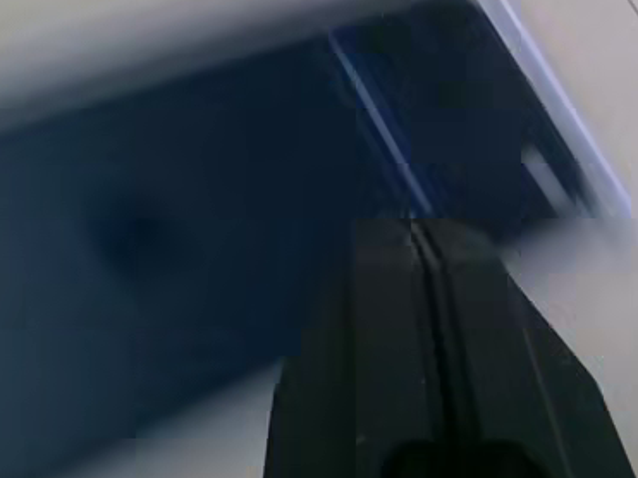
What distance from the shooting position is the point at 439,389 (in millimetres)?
64

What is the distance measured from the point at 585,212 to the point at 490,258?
12.3 cm

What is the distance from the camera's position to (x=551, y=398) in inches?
2.44

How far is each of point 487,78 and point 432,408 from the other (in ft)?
0.48

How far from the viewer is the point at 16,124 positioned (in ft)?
0.49

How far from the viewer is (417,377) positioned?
6.2 cm

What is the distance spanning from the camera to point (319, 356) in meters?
0.07

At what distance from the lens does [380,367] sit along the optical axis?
63 millimetres

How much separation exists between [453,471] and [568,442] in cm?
1.0

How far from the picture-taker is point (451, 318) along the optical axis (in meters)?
0.07

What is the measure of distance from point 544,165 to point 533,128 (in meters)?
0.01

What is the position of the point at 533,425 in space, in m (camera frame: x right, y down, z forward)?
(0.019, 0.016, 0.059)

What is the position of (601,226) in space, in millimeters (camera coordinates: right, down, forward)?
(79, -4, 186)

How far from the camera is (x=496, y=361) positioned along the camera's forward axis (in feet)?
0.21

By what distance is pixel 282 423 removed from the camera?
0.06 m

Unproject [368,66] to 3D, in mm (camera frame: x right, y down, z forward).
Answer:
(13, -46, 179)
